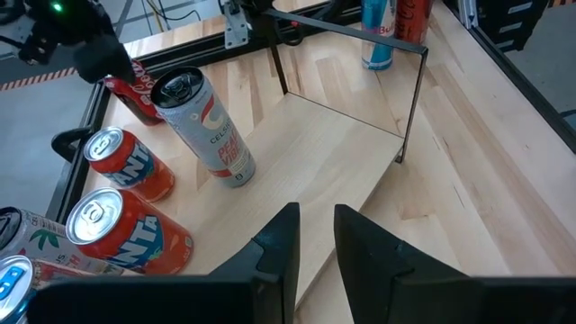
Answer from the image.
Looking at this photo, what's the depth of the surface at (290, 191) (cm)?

37 cm

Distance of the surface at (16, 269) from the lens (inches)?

9 in

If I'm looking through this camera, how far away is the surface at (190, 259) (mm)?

345 mm

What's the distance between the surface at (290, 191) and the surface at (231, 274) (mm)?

310 mm

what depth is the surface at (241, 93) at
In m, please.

0.55 m

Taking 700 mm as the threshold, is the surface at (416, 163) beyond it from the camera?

no

